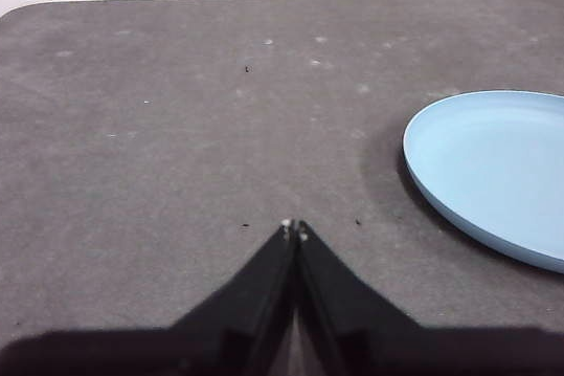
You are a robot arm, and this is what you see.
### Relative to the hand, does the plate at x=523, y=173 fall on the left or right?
right

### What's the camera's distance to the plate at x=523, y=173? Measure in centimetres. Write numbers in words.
thirty-five centimetres

